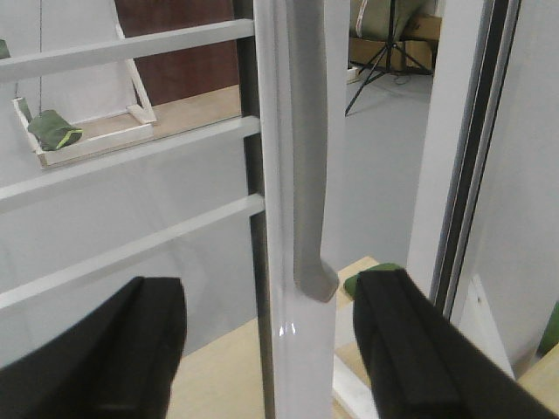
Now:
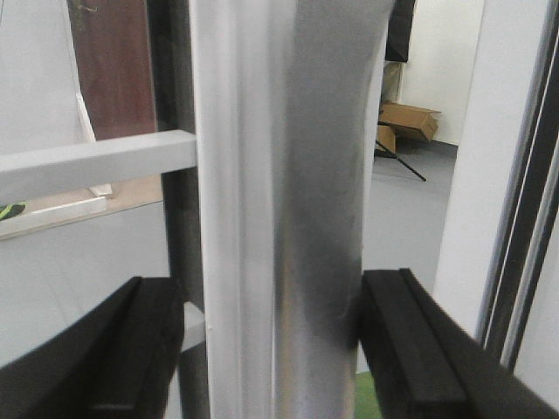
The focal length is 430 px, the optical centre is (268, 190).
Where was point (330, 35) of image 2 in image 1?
out of view
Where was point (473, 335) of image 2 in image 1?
[453, 177]
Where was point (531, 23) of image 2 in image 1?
out of view
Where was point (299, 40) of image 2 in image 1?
out of view
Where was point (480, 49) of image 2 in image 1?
out of view
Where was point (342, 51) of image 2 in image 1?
out of view
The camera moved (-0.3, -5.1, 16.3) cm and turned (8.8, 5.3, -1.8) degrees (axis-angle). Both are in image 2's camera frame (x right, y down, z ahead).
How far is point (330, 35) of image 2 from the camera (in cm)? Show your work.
In image 1: out of view, so can't triangulate
Depth ≈ 10.1 cm
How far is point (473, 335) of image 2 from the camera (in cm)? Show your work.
In image 1: (453, 177)
Lens distortion: small
With the camera's turn undone = (453, 177) rotated by (-8.8, -5.3, 1.8) degrees = (408, 248)
Disparity in y = 248 - 335 = -87 px
Pixels from centre = 248 - 190 = 58 px
Depth = (focal length * move down - pixels from centre * move ahead) / disparity = (430 * (-5.1) - 58 * 16.3) / (-87) = (-2193 - 945.4) / (-87) = -3138.4 / (-87) = 36.1 cm
